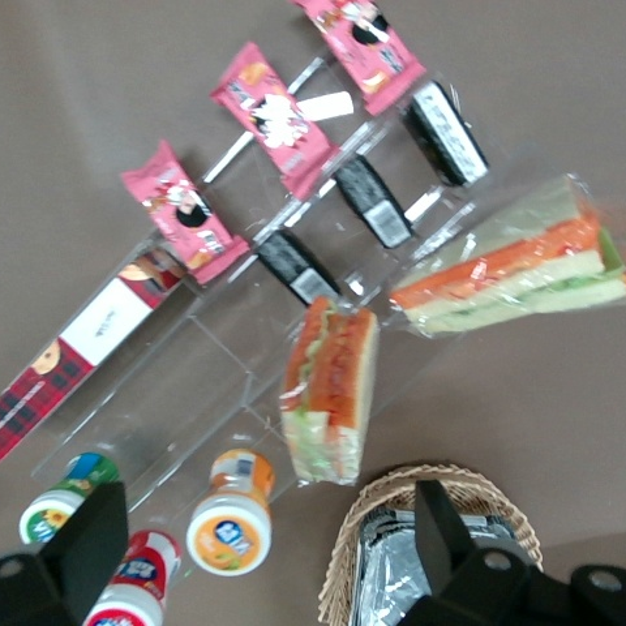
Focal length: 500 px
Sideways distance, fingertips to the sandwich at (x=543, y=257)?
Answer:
140 mm to the right or so.
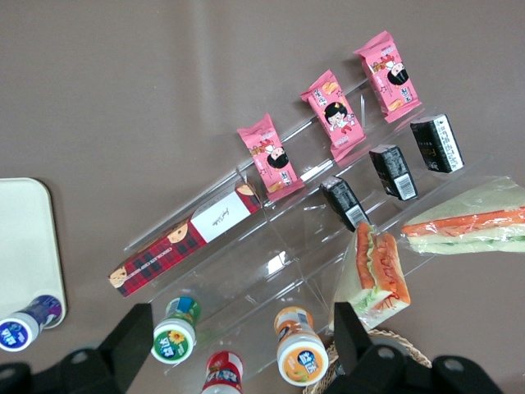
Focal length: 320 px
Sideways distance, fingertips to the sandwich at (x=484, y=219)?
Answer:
244 mm to the right or so.
